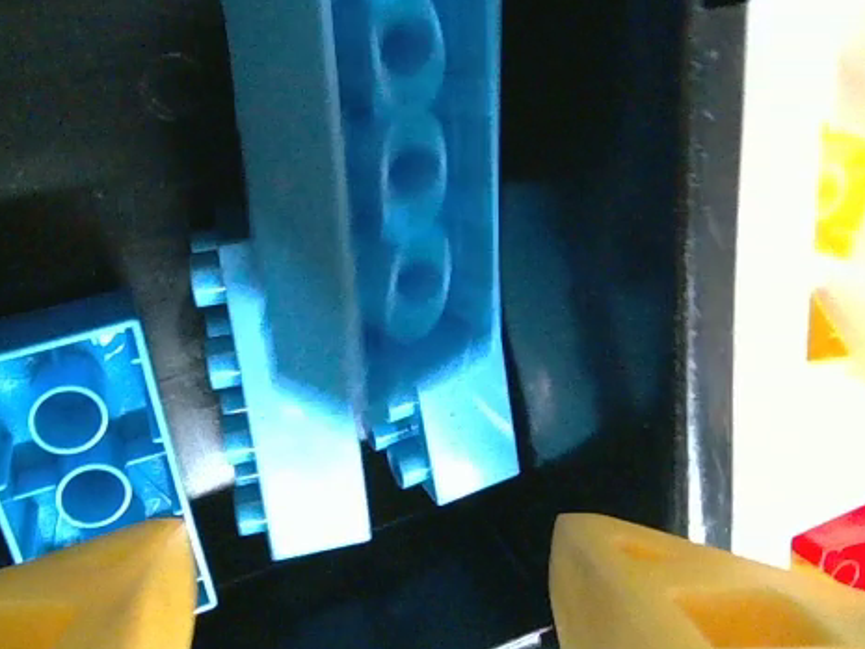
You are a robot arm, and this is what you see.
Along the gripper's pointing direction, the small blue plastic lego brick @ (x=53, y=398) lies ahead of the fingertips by 35 millimeters.
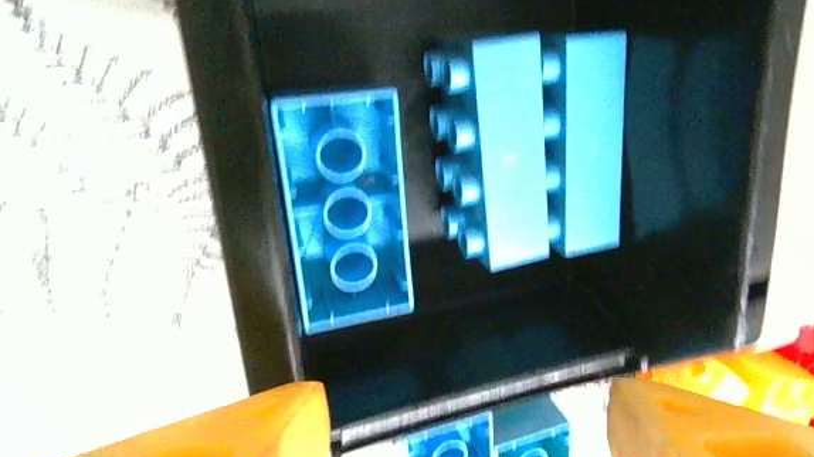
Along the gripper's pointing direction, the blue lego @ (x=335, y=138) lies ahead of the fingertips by 66 millimeters.
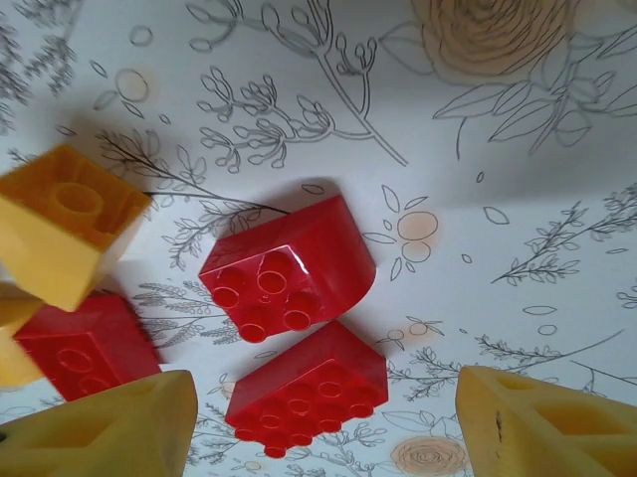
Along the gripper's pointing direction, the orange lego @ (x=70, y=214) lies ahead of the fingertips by 26 millimeters.
